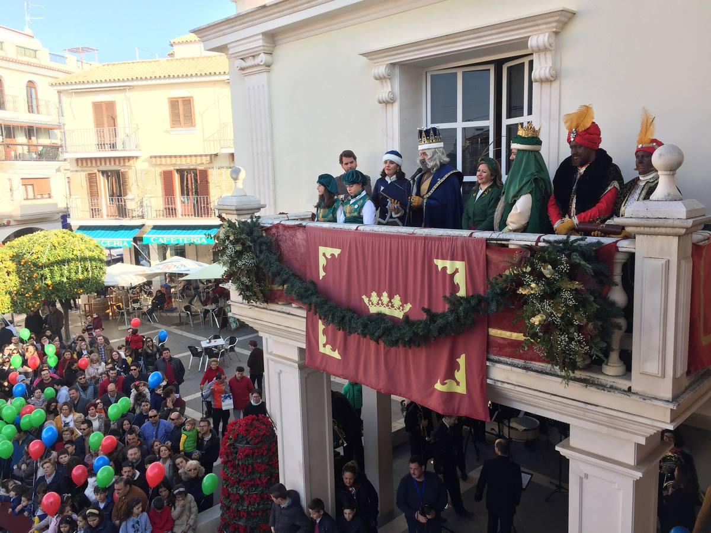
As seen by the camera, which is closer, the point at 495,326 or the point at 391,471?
the point at 495,326

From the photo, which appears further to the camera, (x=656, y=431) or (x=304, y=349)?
(x=304, y=349)

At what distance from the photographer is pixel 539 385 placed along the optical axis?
454 cm

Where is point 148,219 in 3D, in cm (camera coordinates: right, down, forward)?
(-1006, -229, 2856)

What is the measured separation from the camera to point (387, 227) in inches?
216

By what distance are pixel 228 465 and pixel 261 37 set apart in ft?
21.9

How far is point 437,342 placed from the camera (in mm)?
5125

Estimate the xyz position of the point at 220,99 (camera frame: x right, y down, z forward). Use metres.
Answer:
(-6.27, -7.76, 27.36)

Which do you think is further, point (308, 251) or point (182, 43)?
point (182, 43)

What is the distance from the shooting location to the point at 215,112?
89.7 ft

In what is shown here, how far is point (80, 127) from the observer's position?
2900 cm

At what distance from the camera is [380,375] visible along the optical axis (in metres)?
5.66

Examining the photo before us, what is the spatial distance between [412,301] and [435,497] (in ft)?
11.1

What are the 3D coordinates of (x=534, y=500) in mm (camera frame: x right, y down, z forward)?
(2847, 3722, 9336)

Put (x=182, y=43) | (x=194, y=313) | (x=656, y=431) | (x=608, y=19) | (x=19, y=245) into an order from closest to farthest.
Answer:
1. (x=656, y=431)
2. (x=608, y=19)
3. (x=19, y=245)
4. (x=194, y=313)
5. (x=182, y=43)

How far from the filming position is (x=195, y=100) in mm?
27609

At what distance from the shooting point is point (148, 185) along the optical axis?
28.6 meters

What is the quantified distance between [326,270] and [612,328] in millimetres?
3038

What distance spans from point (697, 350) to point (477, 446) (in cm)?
782

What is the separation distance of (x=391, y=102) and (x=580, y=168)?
11.9ft

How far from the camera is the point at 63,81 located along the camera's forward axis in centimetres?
2855

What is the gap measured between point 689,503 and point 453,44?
610 cm

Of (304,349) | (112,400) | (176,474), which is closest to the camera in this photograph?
(304,349)
